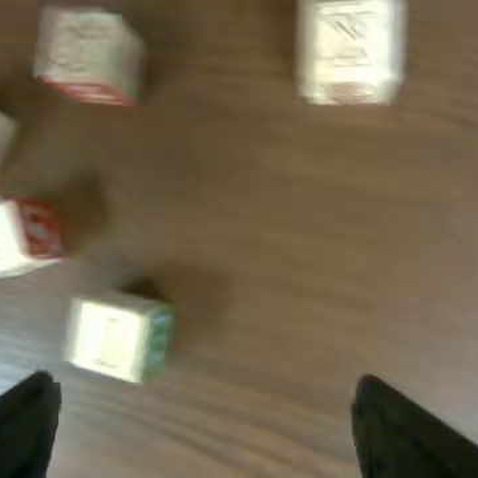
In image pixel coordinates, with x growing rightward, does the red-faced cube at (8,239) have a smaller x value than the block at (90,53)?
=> yes
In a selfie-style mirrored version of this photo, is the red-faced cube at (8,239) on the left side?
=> no
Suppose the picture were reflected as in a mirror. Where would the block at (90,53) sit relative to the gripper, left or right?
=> right
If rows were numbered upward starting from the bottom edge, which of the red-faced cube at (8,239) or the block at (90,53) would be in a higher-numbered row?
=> the block
